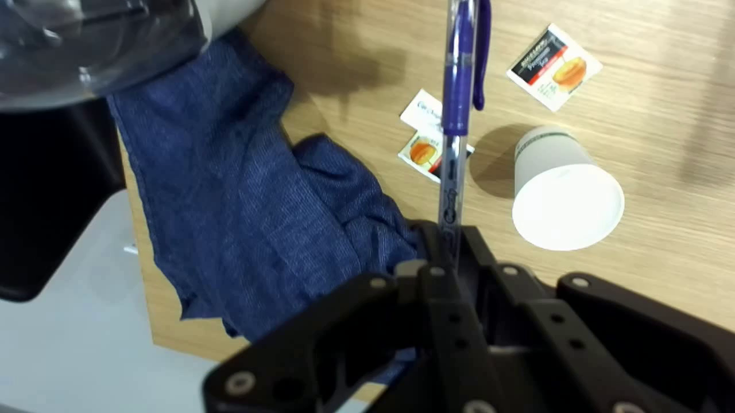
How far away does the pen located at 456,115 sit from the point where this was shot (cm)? 14.3 centimeters
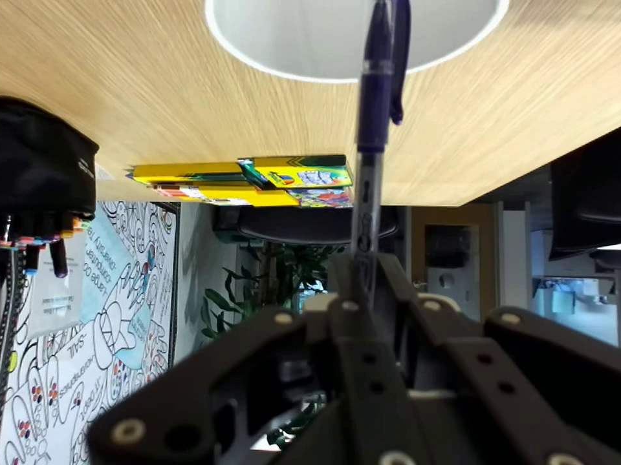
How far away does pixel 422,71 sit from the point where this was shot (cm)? 42.0 centimeters
